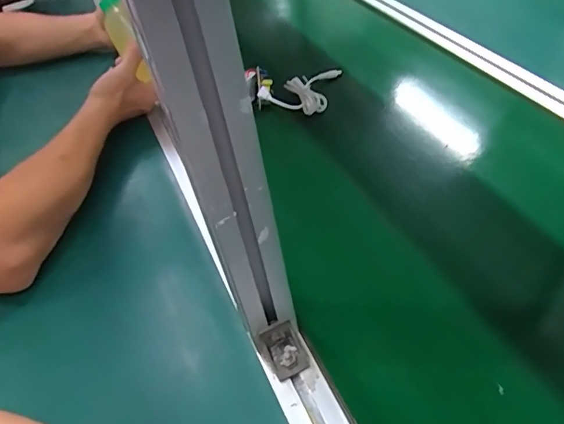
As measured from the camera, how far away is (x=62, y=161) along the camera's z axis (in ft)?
1.727

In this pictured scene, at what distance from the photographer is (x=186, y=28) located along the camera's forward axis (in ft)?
0.680

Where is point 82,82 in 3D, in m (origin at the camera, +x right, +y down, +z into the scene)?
(-0.338, -0.218, 0.788)

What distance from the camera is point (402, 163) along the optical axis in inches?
27.11

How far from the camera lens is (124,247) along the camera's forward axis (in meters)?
0.512

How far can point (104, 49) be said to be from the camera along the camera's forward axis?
0.803 metres

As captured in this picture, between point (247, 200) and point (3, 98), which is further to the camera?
point (3, 98)

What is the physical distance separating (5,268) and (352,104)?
1.536 ft

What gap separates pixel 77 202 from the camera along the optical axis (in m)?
0.539

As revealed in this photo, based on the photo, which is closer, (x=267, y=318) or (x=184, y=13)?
(x=184, y=13)

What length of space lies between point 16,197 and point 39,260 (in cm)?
6.8

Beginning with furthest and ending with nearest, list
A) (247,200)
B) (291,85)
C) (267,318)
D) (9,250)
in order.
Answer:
(291,85), (9,250), (267,318), (247,200)

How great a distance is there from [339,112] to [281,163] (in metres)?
0.109

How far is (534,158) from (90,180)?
563mm

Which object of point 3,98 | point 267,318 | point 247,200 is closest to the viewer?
point 247,200

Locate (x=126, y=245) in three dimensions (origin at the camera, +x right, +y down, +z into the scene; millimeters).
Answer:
(-171, 37, 513)

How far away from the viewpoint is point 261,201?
28.9cm

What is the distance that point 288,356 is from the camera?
380mm

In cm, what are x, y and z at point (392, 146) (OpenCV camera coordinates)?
(16.1, -9.6, 68.2)

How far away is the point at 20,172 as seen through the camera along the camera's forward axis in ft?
1.587

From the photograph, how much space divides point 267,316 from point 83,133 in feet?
1.156

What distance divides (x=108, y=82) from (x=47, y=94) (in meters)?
0.212

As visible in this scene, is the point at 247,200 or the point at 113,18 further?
the point at 113,18
